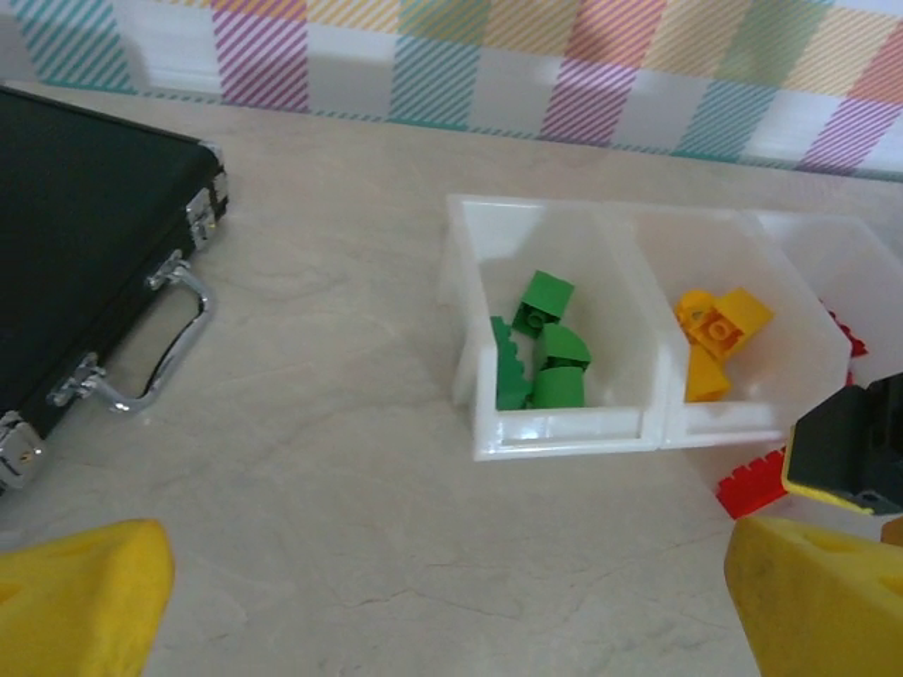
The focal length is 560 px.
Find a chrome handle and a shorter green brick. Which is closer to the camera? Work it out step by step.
Chrome handle: at (89, 381), depth ~ 30.7 cm
Shorter green brick: at (543, 302), depth ~ 40.1 cm
Compare the depths: 30.7 < 40.1
Closer to the camera: chrome handle
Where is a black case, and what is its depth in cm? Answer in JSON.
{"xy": [110, 200], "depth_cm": 35.1}
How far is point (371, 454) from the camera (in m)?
0.34
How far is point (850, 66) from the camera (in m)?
0.62
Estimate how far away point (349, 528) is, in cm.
31.0
